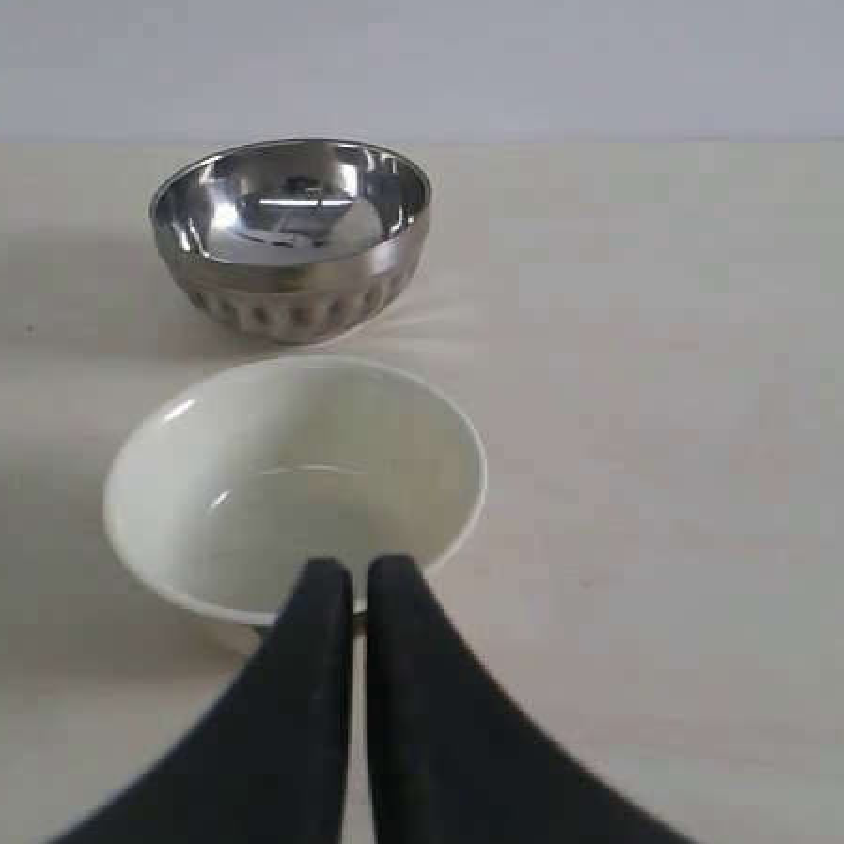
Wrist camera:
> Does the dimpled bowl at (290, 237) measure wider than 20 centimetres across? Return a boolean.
False
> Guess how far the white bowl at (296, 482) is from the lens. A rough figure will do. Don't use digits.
Thirty-eight centimetres.
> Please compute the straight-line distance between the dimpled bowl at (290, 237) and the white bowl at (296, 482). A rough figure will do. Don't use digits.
Seventeen centimetres.
